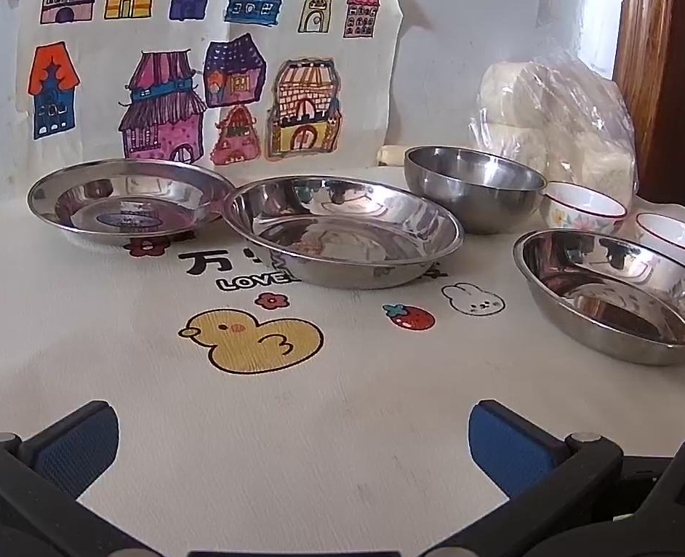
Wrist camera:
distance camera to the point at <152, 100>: 43.7 centimetres.
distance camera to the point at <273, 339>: 27.6 centimetres.
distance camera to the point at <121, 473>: 18.1 centimetres.
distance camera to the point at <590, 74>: 52.7 centimetres.
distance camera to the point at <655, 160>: 66.2 centimetres.
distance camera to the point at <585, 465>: 8.4 centimetres.
